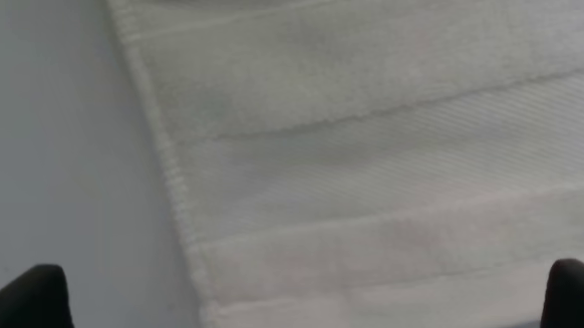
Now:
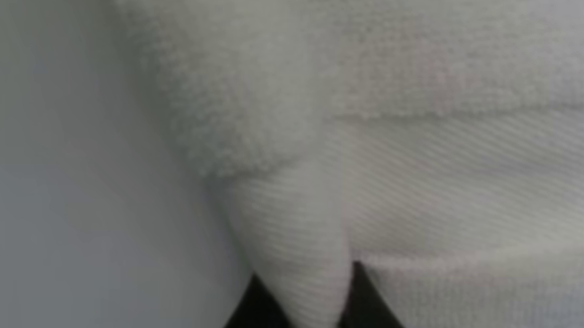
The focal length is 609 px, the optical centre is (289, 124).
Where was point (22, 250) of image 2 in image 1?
[107, 174]
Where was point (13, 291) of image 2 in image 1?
[102, 203]
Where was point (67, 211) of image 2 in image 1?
[135, 146]
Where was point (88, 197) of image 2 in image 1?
[148, 136]
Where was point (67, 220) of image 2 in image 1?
[135, 152]
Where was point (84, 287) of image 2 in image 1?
[148, 200]
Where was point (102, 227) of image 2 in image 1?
[158, 157]
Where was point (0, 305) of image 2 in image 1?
[94, 213]
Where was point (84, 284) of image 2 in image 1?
[148, 198]
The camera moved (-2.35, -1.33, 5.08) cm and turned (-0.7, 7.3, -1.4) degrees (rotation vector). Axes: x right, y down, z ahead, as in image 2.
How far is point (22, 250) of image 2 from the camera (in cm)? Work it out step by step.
Same point in image 1: (107, 174)
Lens distortion: small
Corrected for the turn = (107, 174) rotated by (0.7, -7.3, 1.4) degrees = (18, 163)
Disparity in y = 163 − 250 = -87 px
Pixels from centre = 163 − 124 = 39 px
Depth = (focal length × move down − pixels from centre × move ahead) / disparity = (609 × (-1.33) − 39 × 5.08) / (-87) = (-809.97 − 198.12) / (-87) = -1008.09 / (-87) = 11.6 cm
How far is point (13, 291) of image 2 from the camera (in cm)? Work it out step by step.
Same point in image 1: (102, 203)
Lens distortion: small
Corrected for the turn = (102, 203) rotated by (0.7, -7.3, 1.4) degrees = (12, 193)
Disparity in y = 193 − 291 = -98 px
Pixels from centre = 193 − 124 = 69 px
Depth = (focal length × move down − pixels from centre × move ahead) / disparity = (609 × (-1.33) − 69 × 5.08) / (-98) = (-809.97 − 350.52) / (-98) = -1160.49 / (-98) = 11.8 cm
